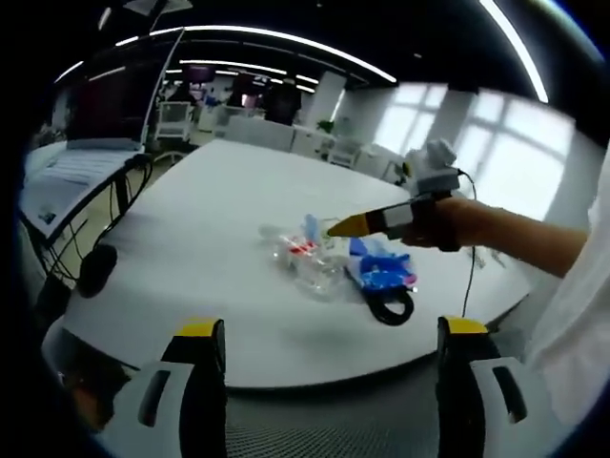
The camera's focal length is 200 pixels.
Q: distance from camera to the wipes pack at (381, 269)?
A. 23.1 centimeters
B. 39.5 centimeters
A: B. 39.5 centimeters
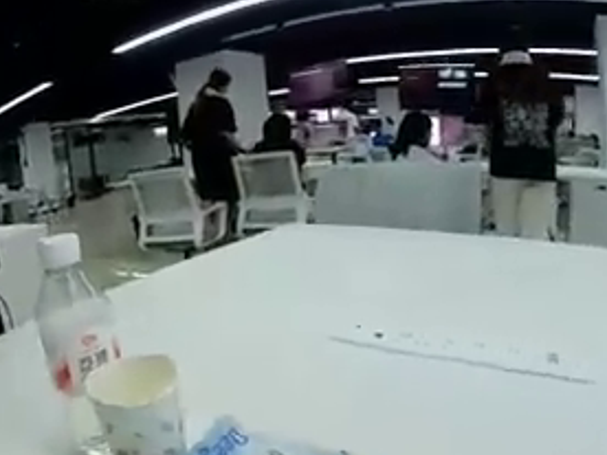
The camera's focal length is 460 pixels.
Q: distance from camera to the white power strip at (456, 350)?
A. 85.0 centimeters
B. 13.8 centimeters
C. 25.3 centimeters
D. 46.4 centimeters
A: D. 46.4 centimeters
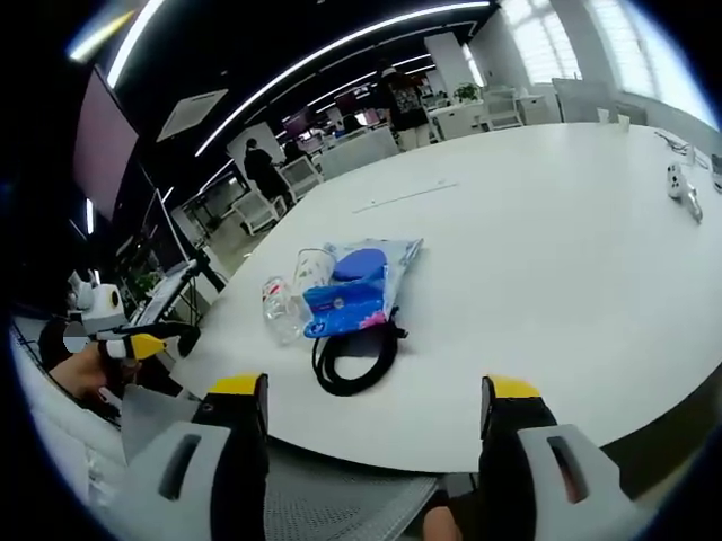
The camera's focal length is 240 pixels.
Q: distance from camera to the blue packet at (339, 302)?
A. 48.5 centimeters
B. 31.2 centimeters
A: B. 31.2 centimeters
